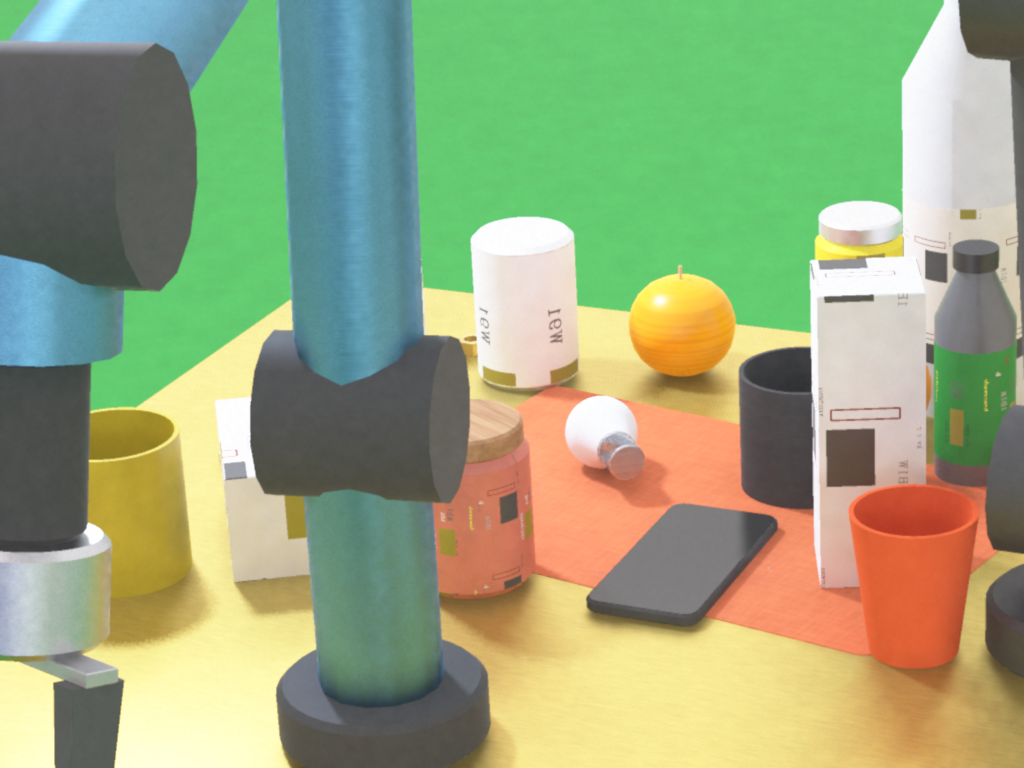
distance the box located at 864,394 to the bulb located at 605,437 - 0.25 m
distance pixel 519,617 to the jar located at 488,510 - 0.07 m
distance pixel 774,345 to the can located at 525,303 - 0.21 m
